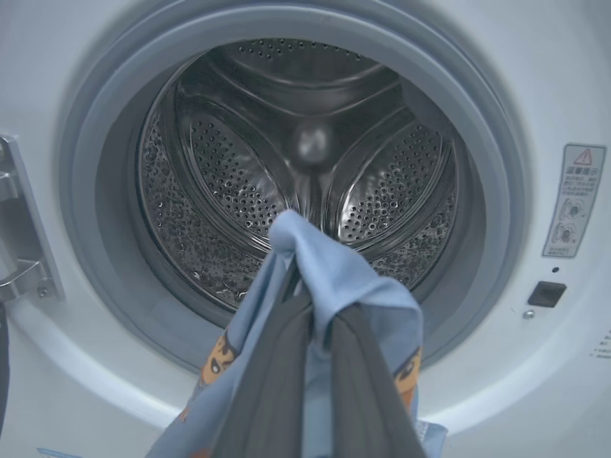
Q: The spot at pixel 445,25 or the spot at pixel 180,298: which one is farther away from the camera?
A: The spot at pixel 180,298.
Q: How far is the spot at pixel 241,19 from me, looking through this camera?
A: 15.2 cm.
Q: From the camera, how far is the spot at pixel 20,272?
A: 23.4 cm.
